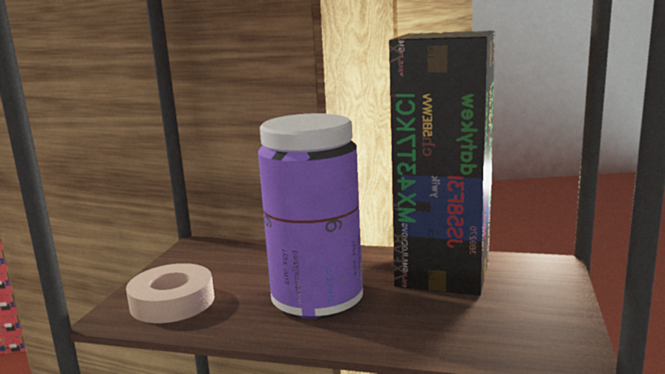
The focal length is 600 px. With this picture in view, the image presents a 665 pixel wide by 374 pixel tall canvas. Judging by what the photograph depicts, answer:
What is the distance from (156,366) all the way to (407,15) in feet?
1.784

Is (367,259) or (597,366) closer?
(597,366)

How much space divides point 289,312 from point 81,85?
0.393m

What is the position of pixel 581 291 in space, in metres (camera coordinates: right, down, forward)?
(0.197, 0.082, 0.477)

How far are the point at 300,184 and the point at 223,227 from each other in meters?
0.261

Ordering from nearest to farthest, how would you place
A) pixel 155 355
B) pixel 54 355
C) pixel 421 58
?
pixel 421 58 < pixel 155 355 < pixel 54 355

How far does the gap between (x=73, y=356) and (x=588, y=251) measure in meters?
0.434

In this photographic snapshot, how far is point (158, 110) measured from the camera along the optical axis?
645mm

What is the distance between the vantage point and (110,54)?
64.8 cm

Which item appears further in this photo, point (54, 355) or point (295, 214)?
point (54, 355)

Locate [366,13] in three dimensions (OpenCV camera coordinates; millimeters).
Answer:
(36, -187, 650)

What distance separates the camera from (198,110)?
62.4cm

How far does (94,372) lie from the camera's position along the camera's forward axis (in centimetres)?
81.8

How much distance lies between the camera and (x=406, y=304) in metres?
0.471

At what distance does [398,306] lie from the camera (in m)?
0.469

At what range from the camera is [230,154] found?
62.5cm

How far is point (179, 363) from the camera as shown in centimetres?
74.7

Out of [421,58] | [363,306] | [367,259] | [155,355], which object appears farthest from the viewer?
[155,355]

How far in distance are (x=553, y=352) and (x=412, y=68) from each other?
0.718 feet

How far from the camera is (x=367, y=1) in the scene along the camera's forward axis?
0.650m

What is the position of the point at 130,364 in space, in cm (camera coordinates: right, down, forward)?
(-26.3, 23.1, 78.4)

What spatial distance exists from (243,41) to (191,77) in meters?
0.074

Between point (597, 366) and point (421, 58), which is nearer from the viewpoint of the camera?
point (597, 366)
